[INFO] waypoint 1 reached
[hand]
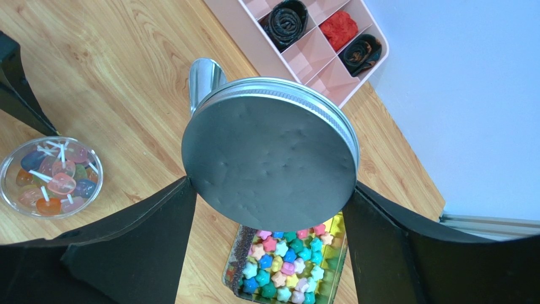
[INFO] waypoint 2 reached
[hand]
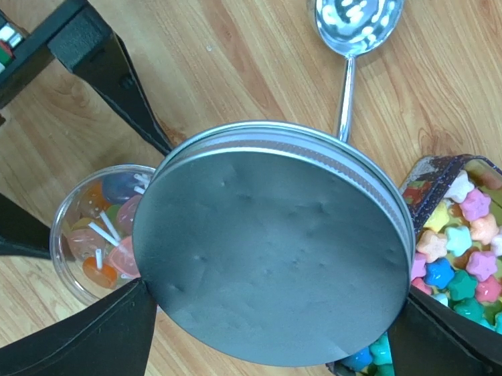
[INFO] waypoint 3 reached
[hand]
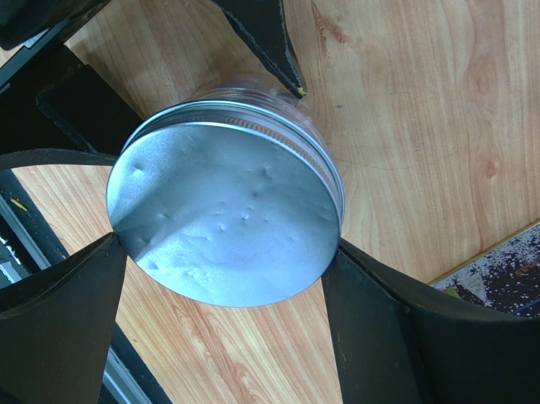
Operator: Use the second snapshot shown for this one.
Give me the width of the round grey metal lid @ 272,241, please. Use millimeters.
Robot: 77
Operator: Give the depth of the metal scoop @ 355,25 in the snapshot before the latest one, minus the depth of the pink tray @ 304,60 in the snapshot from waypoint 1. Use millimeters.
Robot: -246
